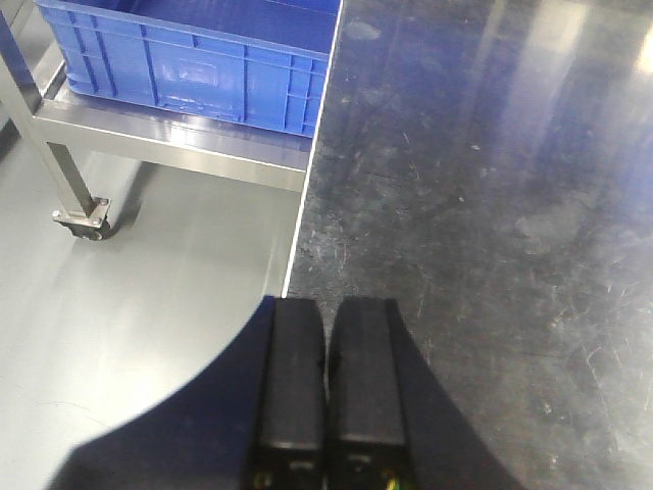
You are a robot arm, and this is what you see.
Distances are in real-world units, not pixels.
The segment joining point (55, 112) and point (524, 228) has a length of 72.9 cm.
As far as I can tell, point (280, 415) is 8.2 cm from the camera.
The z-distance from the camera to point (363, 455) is 7.7 cm.
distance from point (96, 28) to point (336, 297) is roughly 61.5 cm
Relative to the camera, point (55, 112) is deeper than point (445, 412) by 69.4 cm.
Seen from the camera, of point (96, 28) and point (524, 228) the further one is point (96, 28).
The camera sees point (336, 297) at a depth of 23.5 cm.
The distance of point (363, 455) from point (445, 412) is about 1.5 cm.
